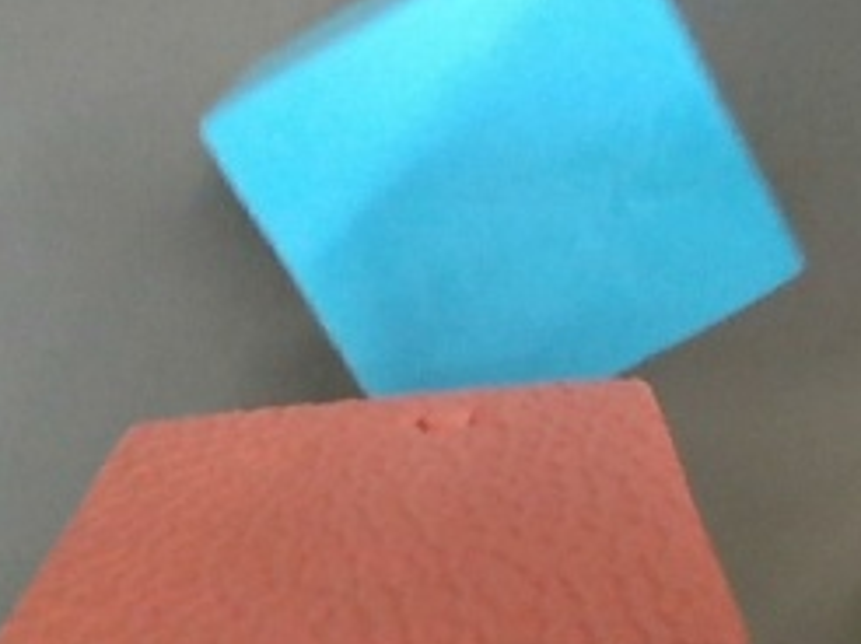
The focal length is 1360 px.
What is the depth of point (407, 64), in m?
0.171
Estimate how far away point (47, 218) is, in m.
0.235
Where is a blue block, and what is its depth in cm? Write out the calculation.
Position in the image: (502, 180)
Edges: (305, 295), (702, 66)
Apparent size = √((702 − 305)² + (295 − 66)²) = 458 px
True size ≈ 6.0 cm
Depth = focal length × true size / apparent size = 1360 × 6.0 / 458 = 17.8 cm
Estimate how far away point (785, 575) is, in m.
0.260
